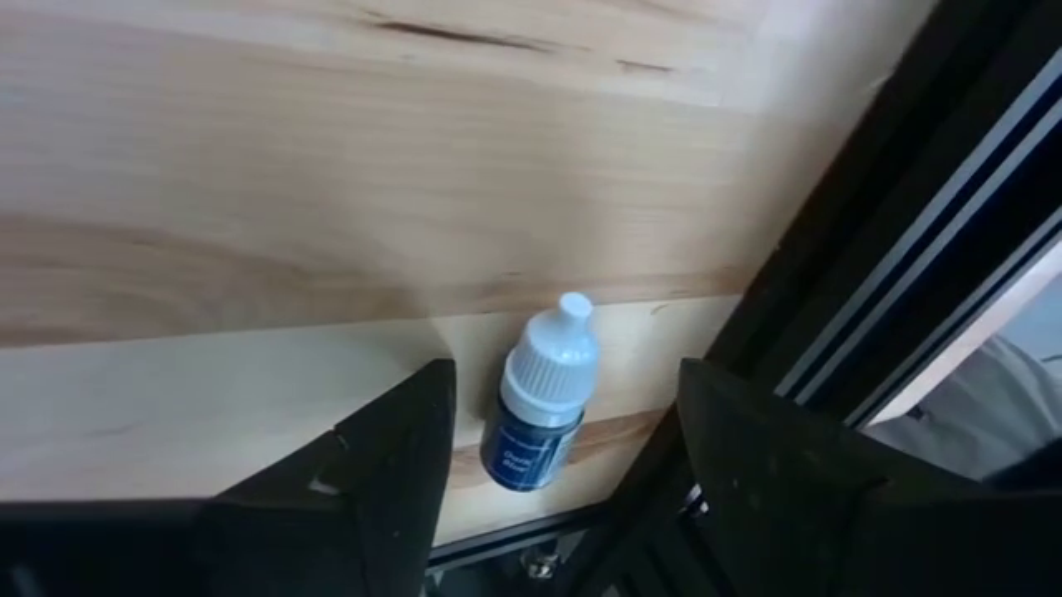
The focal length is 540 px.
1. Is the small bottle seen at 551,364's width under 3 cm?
Yes.
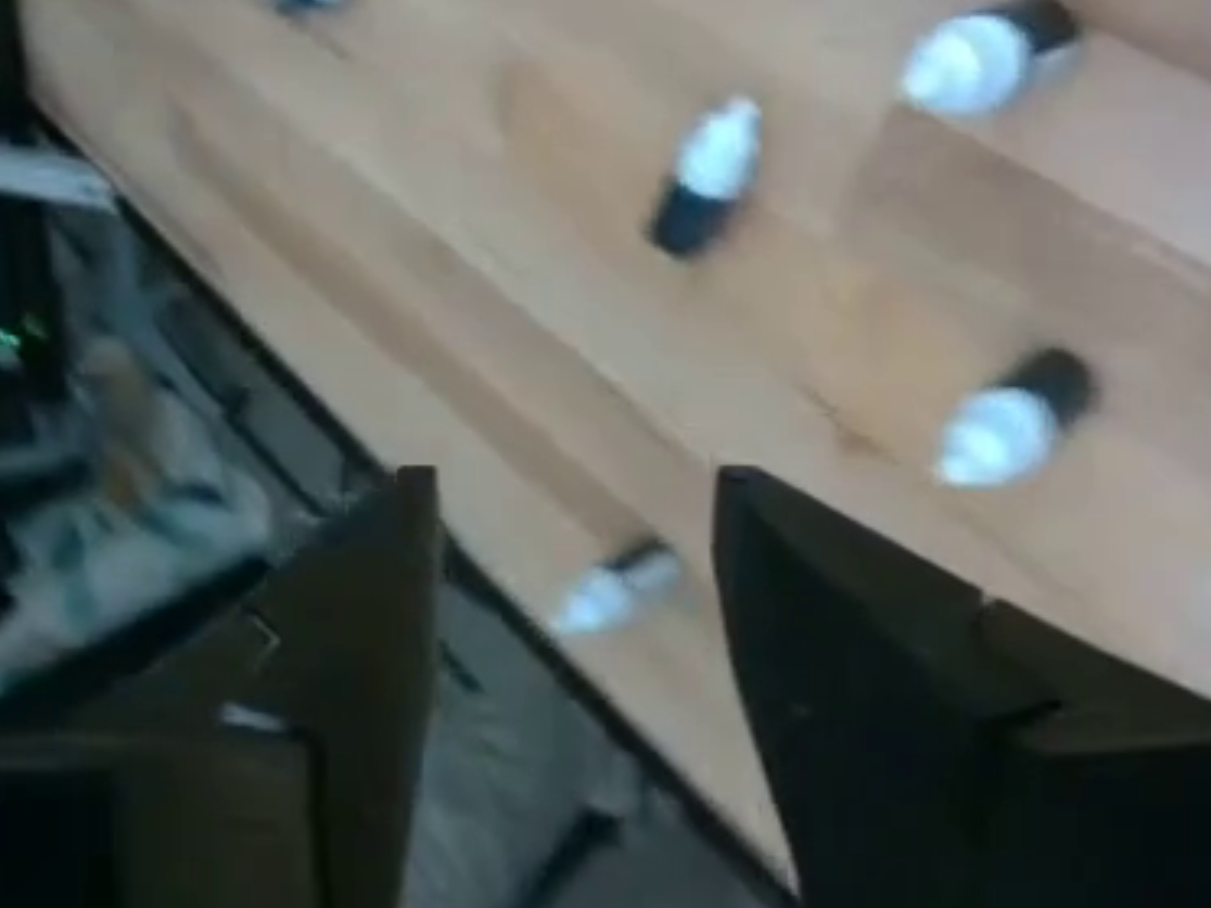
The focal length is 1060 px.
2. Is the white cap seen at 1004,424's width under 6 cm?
Yes.
